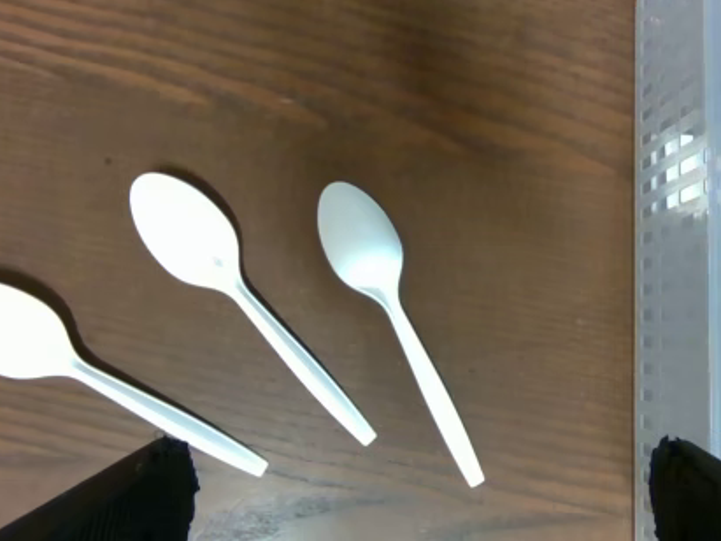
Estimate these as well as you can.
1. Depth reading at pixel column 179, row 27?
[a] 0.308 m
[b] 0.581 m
a
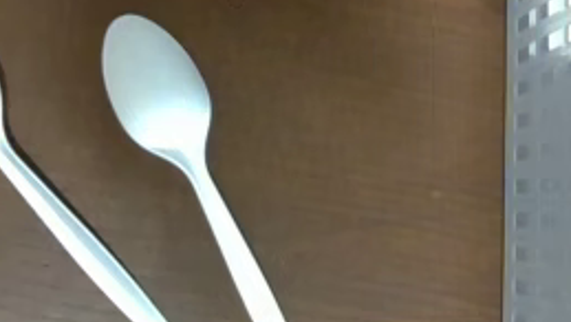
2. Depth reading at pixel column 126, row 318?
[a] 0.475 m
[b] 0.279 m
b
